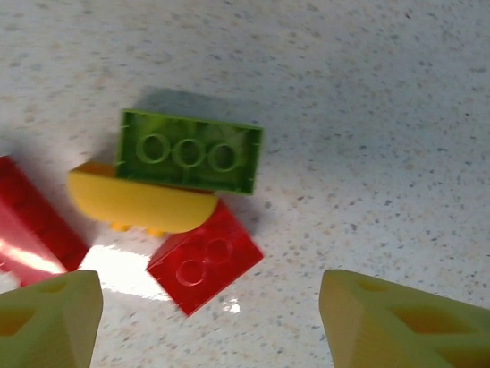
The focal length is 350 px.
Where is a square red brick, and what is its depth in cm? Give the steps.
Pixel: (204, 265)
Edge pixels: (163, 288), (243, 226)
Apparent span = √((243 - 163)² + (288 - 226)²) = 101 px
True span ≈ 4.7 cm
Depth = focal length · true span / apparent span = 350 · 4.7 / 101 = 16.3 cm
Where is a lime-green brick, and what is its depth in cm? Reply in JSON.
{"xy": [189, 151], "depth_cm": 15.8}
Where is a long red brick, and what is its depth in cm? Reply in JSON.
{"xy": [12, 220], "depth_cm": 14.5}
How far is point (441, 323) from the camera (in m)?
0.068
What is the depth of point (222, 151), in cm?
16.0
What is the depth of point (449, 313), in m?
0.066
